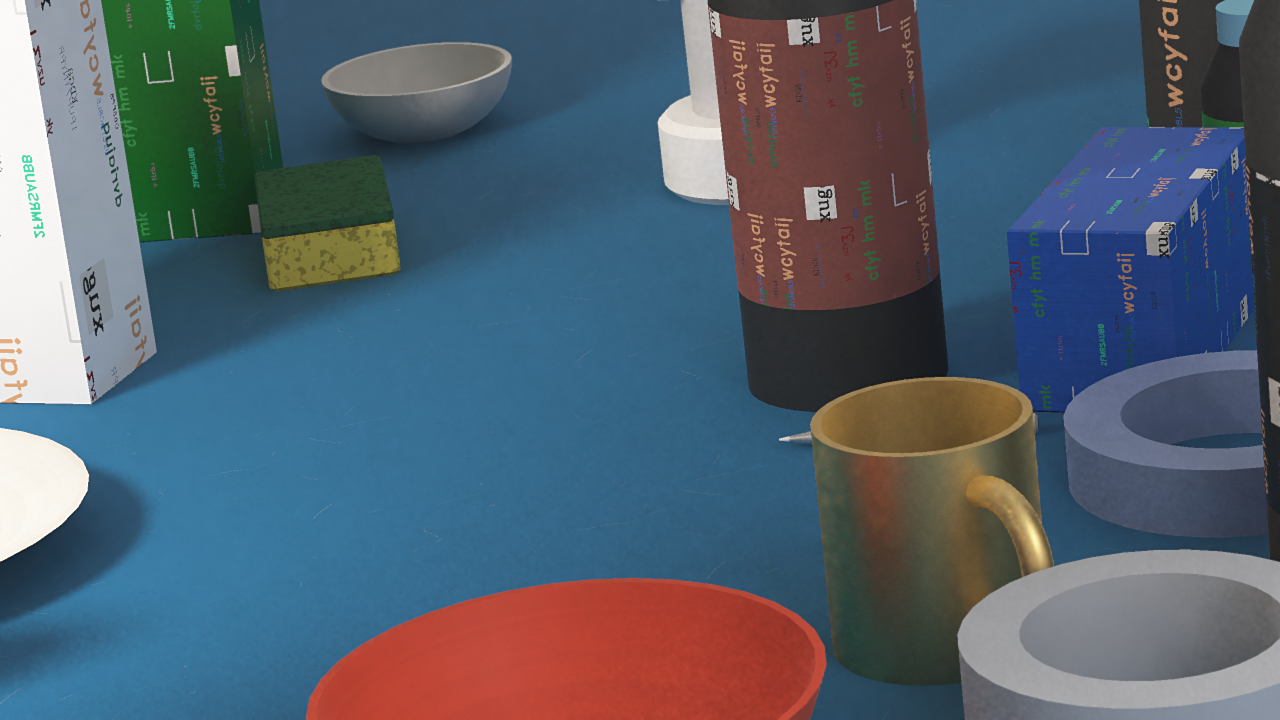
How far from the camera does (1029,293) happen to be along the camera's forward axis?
4.657 ft

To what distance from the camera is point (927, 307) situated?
1.462 m

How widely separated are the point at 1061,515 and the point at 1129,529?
0.092 feet

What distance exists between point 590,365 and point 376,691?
15.04 inches

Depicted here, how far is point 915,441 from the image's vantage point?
4.145 ft

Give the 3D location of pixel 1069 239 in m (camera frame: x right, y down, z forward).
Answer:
(0.153, -0.043, 1.406)

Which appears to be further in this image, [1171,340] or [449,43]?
[449,43]

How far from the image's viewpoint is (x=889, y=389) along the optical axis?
4.123 feet

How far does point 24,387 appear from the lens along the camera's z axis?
5.132 ft

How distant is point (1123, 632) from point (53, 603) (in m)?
0.397

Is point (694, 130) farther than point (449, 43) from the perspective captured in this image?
No

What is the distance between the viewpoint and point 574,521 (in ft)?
4.538

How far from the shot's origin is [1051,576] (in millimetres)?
1168

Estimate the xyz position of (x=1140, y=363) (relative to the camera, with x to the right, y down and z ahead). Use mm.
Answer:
(179, 1, 1413)

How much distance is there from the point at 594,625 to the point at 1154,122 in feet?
1.861

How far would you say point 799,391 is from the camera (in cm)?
146.1

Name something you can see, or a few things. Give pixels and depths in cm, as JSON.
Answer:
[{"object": "sponge", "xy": [326, 223], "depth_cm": 166.1}, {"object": "bowl", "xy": [419, 89], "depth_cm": 191.0}]

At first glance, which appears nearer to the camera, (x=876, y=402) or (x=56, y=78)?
(x=876, y=402)
